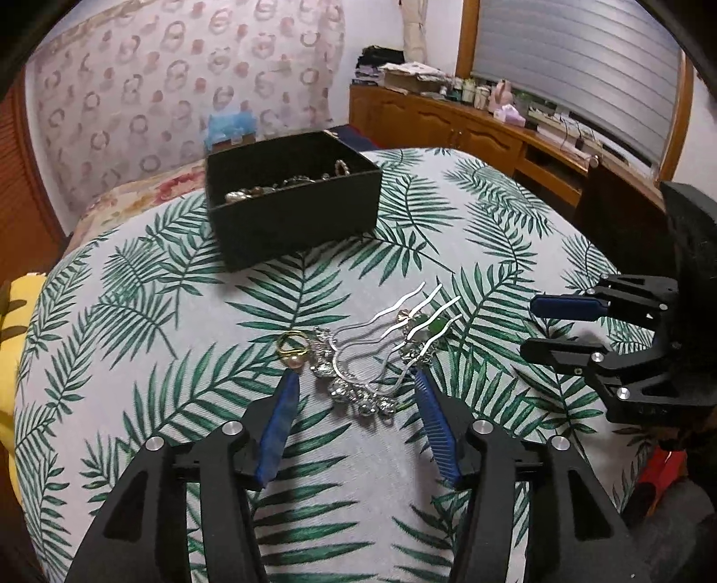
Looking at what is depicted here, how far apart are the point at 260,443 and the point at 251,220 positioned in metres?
0.141

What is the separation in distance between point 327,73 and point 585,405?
7.678 ft

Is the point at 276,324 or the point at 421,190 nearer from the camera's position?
the point at 276,324

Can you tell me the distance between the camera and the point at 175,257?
0.200m

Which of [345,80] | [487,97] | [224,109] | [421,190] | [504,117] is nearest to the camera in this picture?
[421,190]

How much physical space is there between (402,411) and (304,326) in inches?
2.99

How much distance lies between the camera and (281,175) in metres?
0.265

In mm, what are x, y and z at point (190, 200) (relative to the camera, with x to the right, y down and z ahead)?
(-191, -119, 255)

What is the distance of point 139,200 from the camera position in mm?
820

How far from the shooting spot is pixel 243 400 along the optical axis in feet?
0.434

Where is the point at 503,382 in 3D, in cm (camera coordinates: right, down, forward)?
(8.8, 4.7, 14.7)

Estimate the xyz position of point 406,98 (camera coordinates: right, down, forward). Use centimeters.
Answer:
(30.3, -130.2, 136.6)

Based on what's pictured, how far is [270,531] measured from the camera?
0.298 feet

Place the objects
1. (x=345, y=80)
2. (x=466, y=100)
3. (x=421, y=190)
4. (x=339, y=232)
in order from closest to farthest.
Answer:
(x=339, y=232), (x=421, y=190), (x=466, y=100), (x=345, y=80)

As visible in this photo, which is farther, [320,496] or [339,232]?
[339,232]

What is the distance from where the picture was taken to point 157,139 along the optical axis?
49.20 inches

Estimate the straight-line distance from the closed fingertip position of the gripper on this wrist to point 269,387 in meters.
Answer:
0.049

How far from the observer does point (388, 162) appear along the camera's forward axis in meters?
0.328

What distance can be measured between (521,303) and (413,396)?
0.392ft

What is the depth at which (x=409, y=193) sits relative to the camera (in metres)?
0.279

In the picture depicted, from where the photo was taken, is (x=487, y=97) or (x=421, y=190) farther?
(x=487, y=97)

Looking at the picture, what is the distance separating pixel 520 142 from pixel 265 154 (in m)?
1.246

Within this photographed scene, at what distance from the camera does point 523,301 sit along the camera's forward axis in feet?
0.622

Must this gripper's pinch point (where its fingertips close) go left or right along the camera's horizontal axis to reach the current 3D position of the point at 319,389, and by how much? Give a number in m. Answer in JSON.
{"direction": "left", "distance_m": 0.020}

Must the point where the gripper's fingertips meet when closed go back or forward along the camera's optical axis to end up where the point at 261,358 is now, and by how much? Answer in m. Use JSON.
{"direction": "forward", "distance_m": 0.019}

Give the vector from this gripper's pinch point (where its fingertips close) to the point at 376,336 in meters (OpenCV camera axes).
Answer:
(0.011, -0.016, 0.033)

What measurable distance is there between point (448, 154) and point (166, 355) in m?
0.450
